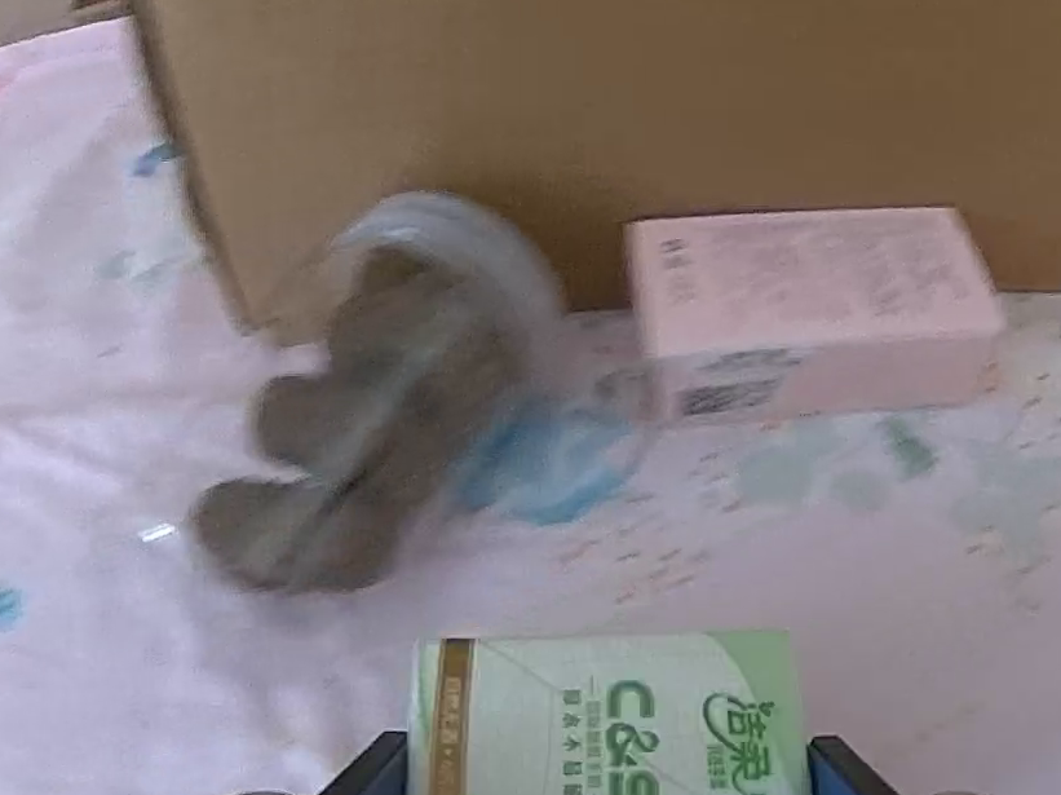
How far off is the green packet located at (584, 778) from whoever took this picture? (in cm) Return JSON. Answer: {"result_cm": 13.8}
Would you mind estimating how wide the cardboard box located at (764, 312) is? (in cm) Return JSON. Answer: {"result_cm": 4.6}
Estimate the distance between the camera and the cardboard box located at (764, 312). (in cm) Return JSON. Answer: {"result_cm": 19.7}
